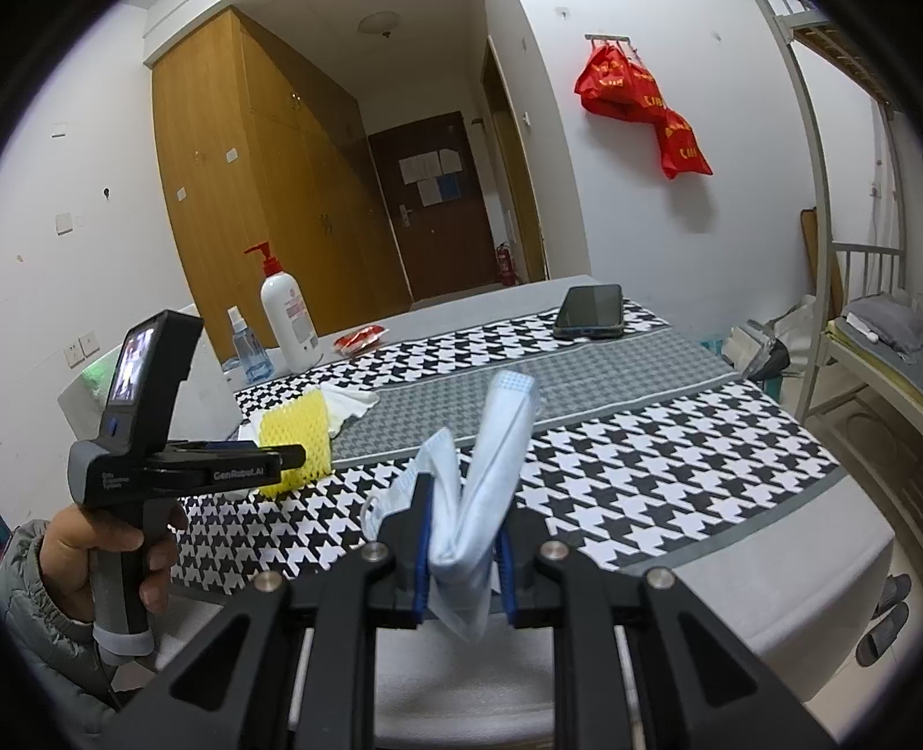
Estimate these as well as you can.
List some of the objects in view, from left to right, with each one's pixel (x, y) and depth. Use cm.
- white pump bottle: [284, 304]; 43.5 cm
- white cloth: [341, 404]; 32.8 cm
- red plastic packet: [349, 344]; 46.5 cm
- red fire extinguisher: [507, 276]; 363.4 cm
- black smartphone: [592, 311]; 37.8 cm
- red plastic bag: [680, 151]; 91.7 cm

